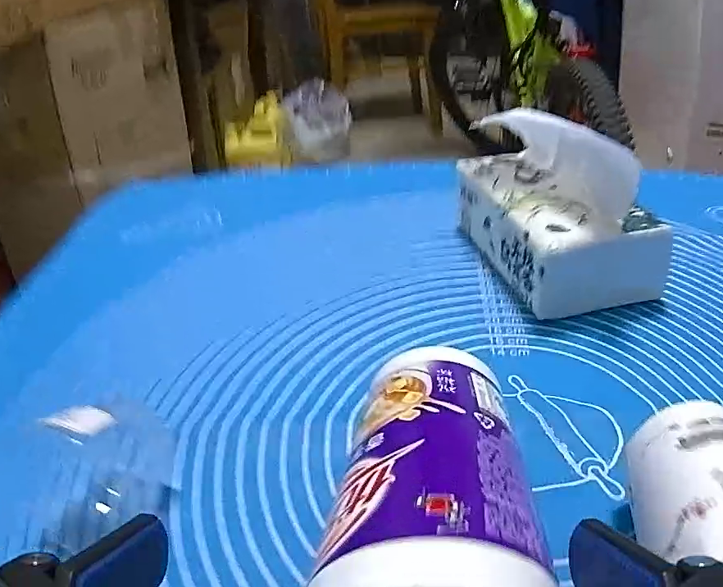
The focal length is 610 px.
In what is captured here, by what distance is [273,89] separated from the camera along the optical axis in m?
1.877

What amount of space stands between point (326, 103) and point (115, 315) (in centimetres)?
152.5

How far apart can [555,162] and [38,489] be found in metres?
0.330

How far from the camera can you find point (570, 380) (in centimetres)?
28.7

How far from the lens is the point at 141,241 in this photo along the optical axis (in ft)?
1.505

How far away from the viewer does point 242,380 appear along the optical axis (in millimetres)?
305

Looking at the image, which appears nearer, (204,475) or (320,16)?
(204,475)

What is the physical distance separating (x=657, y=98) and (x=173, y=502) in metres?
1.659

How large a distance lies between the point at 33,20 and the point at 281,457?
32.82 inches

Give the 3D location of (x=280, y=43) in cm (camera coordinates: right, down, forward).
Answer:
(-27.1, -85.4, 194.7)

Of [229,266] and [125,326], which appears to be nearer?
[125,326]

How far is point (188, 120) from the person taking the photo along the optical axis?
126.8cm

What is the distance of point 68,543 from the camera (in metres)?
0.220

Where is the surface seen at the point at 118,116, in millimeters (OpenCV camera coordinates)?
(-423, -322, 991)

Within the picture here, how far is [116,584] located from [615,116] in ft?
2.502

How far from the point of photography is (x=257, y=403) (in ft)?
0.951

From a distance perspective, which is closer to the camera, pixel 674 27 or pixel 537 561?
pixel 537 561

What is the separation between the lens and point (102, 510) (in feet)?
0.757

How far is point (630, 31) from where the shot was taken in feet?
5.356

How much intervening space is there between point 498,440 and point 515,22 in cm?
123.5

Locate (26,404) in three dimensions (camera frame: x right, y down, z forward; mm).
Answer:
(-188, 57, 302)

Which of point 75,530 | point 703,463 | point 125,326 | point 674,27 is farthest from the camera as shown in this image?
point 674,27

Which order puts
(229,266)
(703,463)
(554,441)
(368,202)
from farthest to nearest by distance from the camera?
(368,202) > (229,266) > (554,441) > (703,463)
